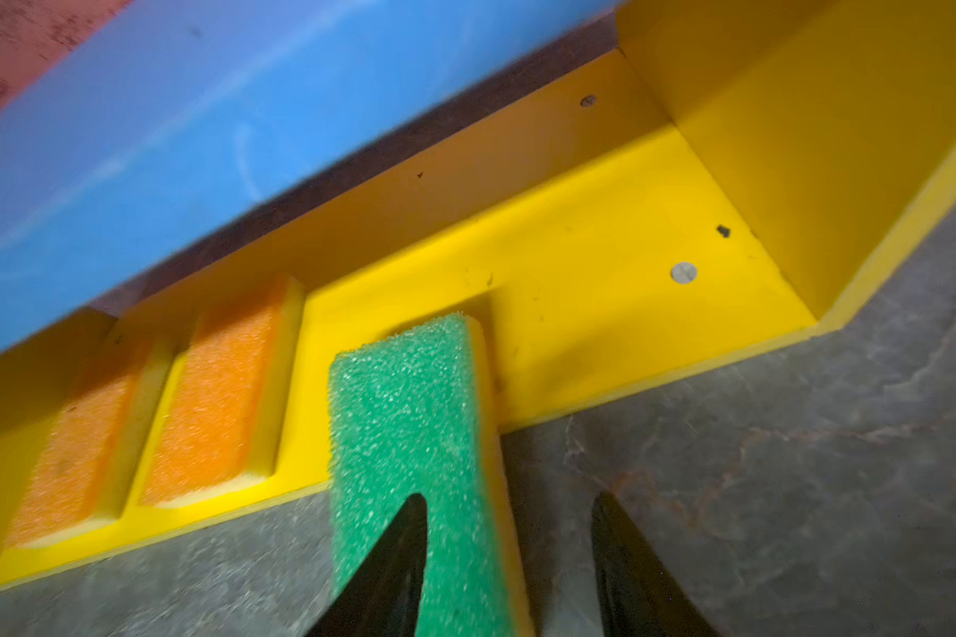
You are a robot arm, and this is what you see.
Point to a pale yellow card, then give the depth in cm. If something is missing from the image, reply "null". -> null
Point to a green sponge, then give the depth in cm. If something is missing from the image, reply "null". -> (408,419), 14.2 cm
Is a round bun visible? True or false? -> False
